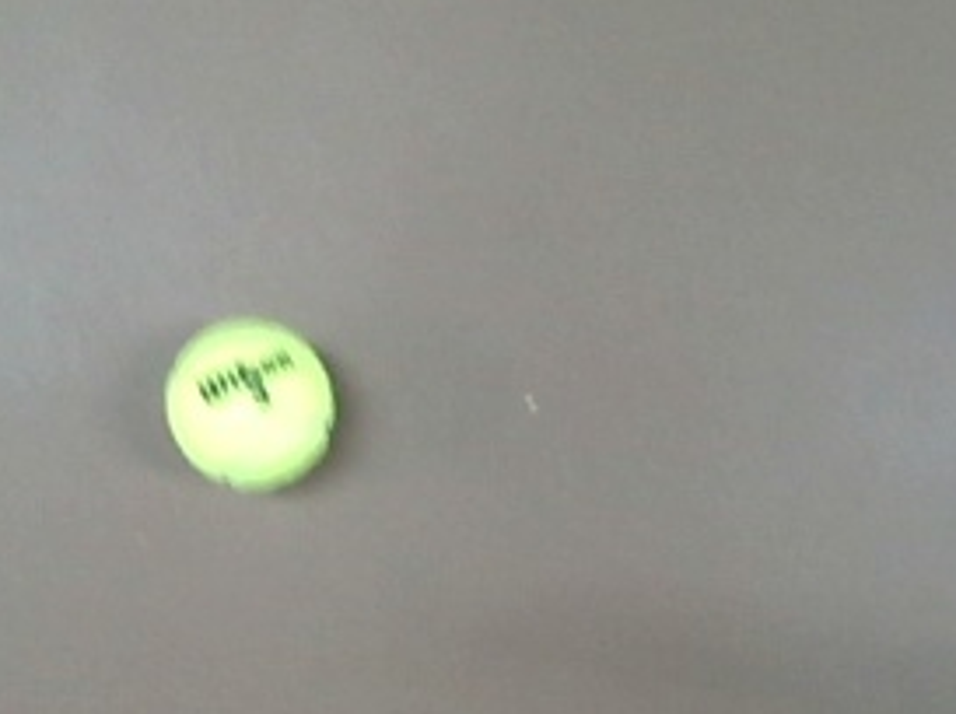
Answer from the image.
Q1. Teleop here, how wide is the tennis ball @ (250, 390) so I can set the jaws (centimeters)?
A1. 7.2 cm wide.

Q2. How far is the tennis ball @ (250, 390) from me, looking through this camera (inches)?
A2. Maybe 21.4 in.

